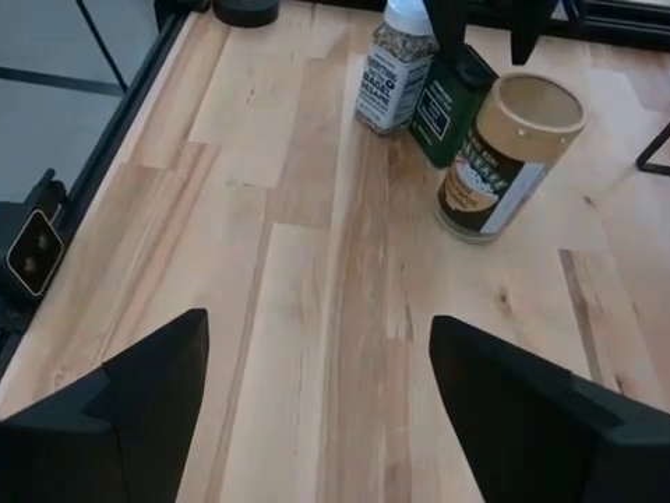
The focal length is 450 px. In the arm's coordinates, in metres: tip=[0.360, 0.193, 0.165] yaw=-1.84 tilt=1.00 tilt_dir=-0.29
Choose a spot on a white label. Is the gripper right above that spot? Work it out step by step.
White label: at (392, 81)
Where the gripper would land: (290, 476)
Gap right in the picture ~ 0.085 m
Gap up in the picture ~ 0.282 m
Picture right, in the arm's axes = (cos(yaw), sin(yaw)) = (cos(-1.84), sin(-1.84)) = (-0.266, -0.964)
Picture up, in the arm's axes = (-sin(yaw), cos(yaw)) = (0.964, -0.266)
Move = gap right * picture right + gap up * picture up = 0.085 * (-0.266, -0.964) + 0.282 * (0.964, -0.266) = (0.249, -0.157) m
Target = tip + move = (0.360, 0.193) + (0.249, -0.157) = (0.609, 0.036) m
Distance to move = sqrt(0.249**2 + (-0.157)**2) = 0.294 m
Lined up (within 0.02 m)? 0.294 >= 0.02, so no
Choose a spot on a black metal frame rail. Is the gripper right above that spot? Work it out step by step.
Black metal frame rail: at (97, 182)
Where the gripper would land: (290, 476)
Gap right in the picture ~ -0.151 m
Gap up in the picture ~ 0.210 m
Picture right, in the arm's axes = (cos(yaw), sin(yaw)) = (cos(-1.84), sin(-1.84)) = (-0.266, -0.964)
Picture up, in the arm's axes = (-sin(yaw), cos(yaw)) = (0.964, -0.266)
Move = gap right * picture right + gap up * picture up = -0.151 * (-0.266, -0.964) + 0.210 * (0.964, -0.266) = (0.243, 0.090) m
Target = tip + move = (0.360, 0.193) + (0.243, 0.090) = (0.603, 0.283) m
Distance to move = sqrt(0.243**2 + 0.090**2) = 0.259 m
Lined up (within 0.02 m)? 0.259 >= 0.02, so no
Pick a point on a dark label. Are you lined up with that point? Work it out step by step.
Dark label: at (507, 154)
Where the gripper would land: (290, 476)
Gap right in the picture ~ 0.134 m
Gap up in the picture ~ 0.166 m
Picture right, in the arm's axes = (cos(yaw), sin(yaw)) = (cos(-1.84), sin(-1.84)) = (-0.266, -0.964)
Picture up, in the arm's axes = (-sin(yaw), cos(yaw)) = (0.964, -0.266)
Move = gap right * picture right + gap up * picture up = 0.134 * (-0.266, -0.964) + 0.166 * (0.964, -0.266) = (0.124, -0.173) m
Target = tip + move = (0.360, 0.193) + (0.124, -0.173) = (0.484, 0.020) m
Distance to move = sqrt(0.124**2 + (-0.173)**2) = 0.213 m
Lined up (within 0.02 m)? 0.213 >= 0.02, so no
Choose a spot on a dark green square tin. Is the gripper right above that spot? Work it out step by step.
Dark green square tin: at (445, 115)
Where the gripper would land: (290, 476)
Gap right in the picture ~ 0.127 m
Gap up in the picture ~ 0.255 m
Picture right, in the arm's axes = (cos(yaw), sin(yaw)) = (cos(-1.84), sin(-1.84)) = (-0.266, -0.964)
Picture up, in the arm's axes = (-sin(yaw), cos(yaw)) = (0.964, -0.266)
Move = gap right * picture right + gap up * picture up = 0.127 * (-0.266, -0.964) + 0.255 * (0.964, -0.266) = (0.212, -0.190) m
Target = tip + move = (0.360, 0.193) + (0.212, -0.190) = (0.572, 0.003) m
Distance to move = sqrt(0.212**2 + (-0.190)**2) = 0.285 m
Lined up (within 0.02 m)? 0.285 >= 0.02, so no
